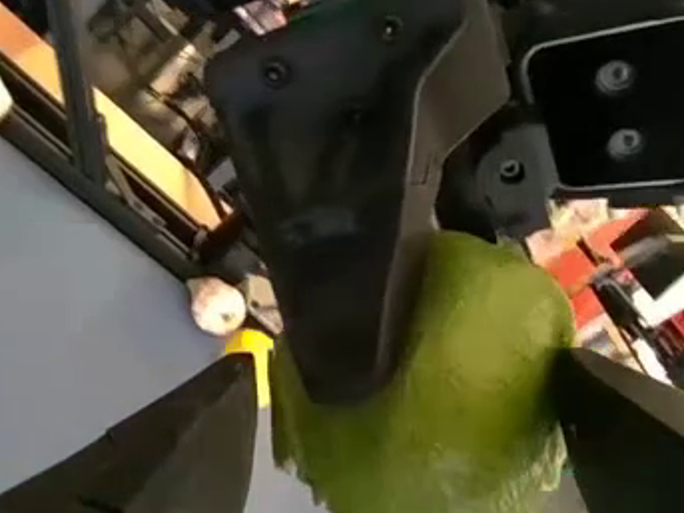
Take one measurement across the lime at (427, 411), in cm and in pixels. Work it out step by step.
Physical size ≈ 4.8 cm
Endpoints: (312, 488), (571, 316)
Size in pixels = √((571 - 312)² + (488 - 316)²) = 311 px
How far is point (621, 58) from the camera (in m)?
0.153
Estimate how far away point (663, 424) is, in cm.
7.7
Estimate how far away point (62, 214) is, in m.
0.504
